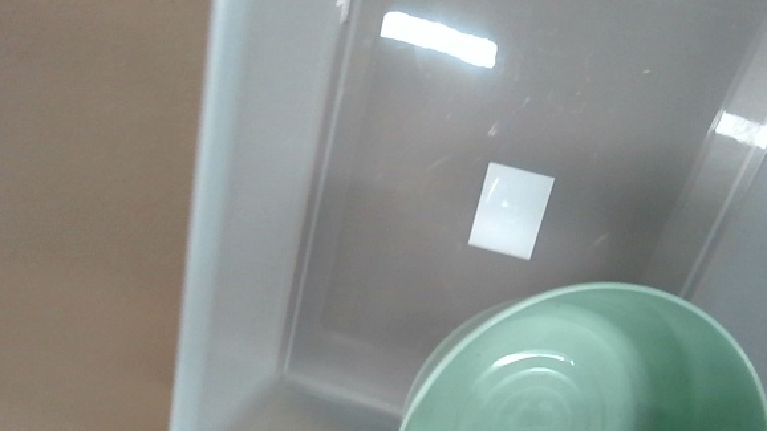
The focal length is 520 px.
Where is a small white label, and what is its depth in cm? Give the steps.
Position in the image: (514, 194)
Opposite edges: (500, 253), (522, 169)
Span in pixels = sqrt((522 - 500)**2 + (253 - 169)**2) = 87 px
Actual span ~ 4.6 cm
Depth = focal length * actual span / span in pixels = 520 * 4.6 / 87 = 27.5 cm
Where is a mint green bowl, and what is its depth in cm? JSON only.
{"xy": [600, 409], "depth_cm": 19.8}
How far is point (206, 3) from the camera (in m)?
0.266
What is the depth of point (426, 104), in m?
0.267
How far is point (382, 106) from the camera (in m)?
0.270
